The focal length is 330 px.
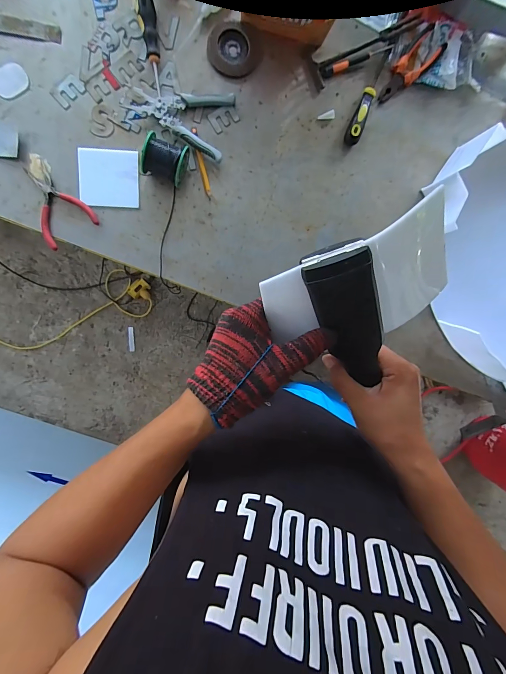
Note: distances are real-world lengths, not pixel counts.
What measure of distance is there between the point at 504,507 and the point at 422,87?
1.895 m

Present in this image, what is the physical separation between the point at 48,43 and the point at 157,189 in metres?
0.309

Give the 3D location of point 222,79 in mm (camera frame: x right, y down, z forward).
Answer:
(-58, -487, 631)

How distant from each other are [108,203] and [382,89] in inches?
22.76

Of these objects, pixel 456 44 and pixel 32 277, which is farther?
pixel 32 277

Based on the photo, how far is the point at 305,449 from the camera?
0.362 m

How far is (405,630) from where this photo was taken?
20.0cm

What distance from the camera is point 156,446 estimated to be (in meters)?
0.291

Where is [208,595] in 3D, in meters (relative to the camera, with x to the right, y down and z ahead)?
(-0.026, 0.150, 0.194)

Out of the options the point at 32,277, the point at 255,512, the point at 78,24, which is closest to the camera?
the point at 255,512

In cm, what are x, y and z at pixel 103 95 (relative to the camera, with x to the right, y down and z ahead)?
(-27.3, -44.2, 61.2)

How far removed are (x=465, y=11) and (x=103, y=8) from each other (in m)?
0.673

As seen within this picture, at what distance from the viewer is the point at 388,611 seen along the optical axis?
0.690 feet

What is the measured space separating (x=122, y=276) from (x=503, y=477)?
1.762 metres

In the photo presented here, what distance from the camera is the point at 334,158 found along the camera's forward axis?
0.666m

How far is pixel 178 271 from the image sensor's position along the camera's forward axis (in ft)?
2.138

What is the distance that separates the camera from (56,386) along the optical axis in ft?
4.461

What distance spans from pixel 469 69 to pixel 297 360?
740 millimetres

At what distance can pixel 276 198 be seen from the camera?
26.05 inches

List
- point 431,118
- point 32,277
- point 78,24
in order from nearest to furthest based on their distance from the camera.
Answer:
point 78,24, point 431,118, point 32,277

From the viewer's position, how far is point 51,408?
1363 mm

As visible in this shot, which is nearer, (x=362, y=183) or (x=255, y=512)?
(x=255, y=512)
